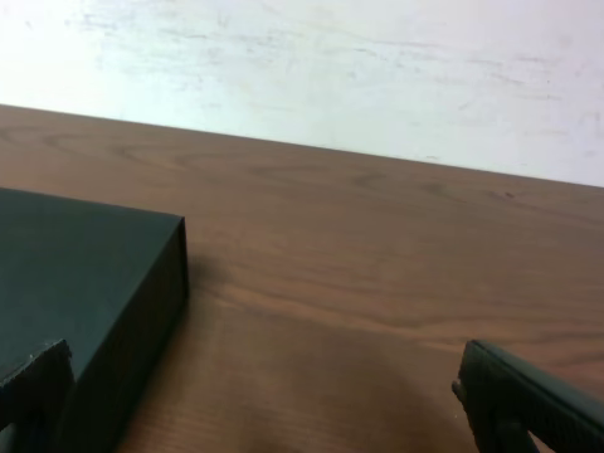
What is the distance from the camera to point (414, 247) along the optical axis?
1.413 ft

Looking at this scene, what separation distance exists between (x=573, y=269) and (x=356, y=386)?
27.8cm

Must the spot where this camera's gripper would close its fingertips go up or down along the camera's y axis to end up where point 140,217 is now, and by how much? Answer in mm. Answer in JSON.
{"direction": "up", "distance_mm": 41}

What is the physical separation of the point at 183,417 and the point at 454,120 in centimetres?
47.7

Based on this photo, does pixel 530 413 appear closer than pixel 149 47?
Yes

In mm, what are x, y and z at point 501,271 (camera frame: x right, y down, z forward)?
(191, 43, 413)

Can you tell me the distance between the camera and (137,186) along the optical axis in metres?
0.467

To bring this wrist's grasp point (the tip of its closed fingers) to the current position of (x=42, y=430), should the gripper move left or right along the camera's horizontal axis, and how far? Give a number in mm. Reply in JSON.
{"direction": "left", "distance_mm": 45}

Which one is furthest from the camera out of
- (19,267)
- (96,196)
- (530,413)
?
(96,196)

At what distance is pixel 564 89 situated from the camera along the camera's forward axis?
20.17 inches

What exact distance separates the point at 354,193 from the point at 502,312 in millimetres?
212

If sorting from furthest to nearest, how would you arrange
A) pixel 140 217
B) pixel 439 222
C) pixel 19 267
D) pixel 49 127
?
pixel 49 127 → pixel 439 222 → pixel 140 217 → pixel 19 267

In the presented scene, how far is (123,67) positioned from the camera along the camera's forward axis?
1.882ft

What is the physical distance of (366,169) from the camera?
1.853 feet

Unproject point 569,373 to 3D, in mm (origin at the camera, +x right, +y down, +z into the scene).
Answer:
(197, 109, 321)

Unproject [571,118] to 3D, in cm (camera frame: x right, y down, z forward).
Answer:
(32.8, -13.2, 53.0)

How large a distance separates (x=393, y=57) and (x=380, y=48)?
0.019 m

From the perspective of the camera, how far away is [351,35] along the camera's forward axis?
1.669 feet

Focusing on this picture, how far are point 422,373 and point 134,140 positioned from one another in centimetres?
48.3

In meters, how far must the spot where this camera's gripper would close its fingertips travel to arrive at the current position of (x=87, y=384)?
0.133

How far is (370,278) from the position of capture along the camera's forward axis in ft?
1.253

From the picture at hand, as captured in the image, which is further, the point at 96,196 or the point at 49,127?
the point at 49,127

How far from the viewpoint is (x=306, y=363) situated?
29.8 cm

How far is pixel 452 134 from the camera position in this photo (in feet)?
1.826

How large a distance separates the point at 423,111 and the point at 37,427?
546mm

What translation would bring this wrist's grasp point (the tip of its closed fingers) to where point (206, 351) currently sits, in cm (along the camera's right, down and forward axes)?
(-6.0, 5.7, 19.9)

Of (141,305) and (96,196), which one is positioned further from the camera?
(96,196)
